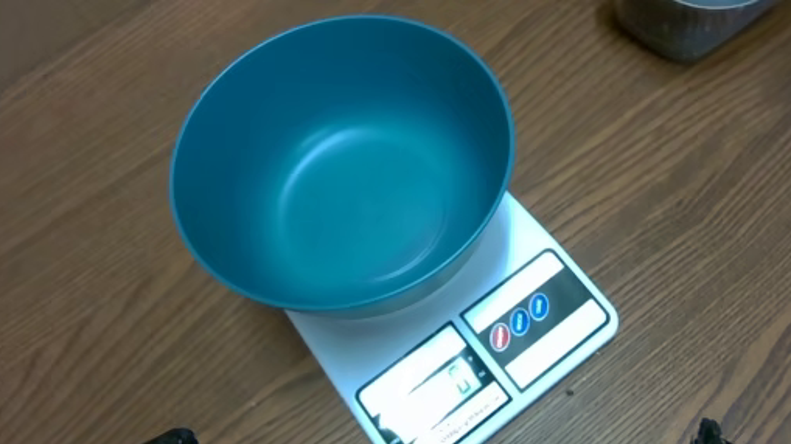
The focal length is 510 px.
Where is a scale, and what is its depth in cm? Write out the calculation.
Pixel: (440, 367)
Endpoints: (349, 405), (569, 256)
Span in the image = √((569 − 349)² + (405 − 256)²) = 266 px
Physical span ≈ 15.1 cm
Distance = focal length × physical span ÷ span in the image = 510 × 15.1 ÷ 266 = 29.0 cm
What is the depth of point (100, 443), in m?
0.301
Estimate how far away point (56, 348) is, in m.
0.327
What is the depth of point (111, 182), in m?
0.375
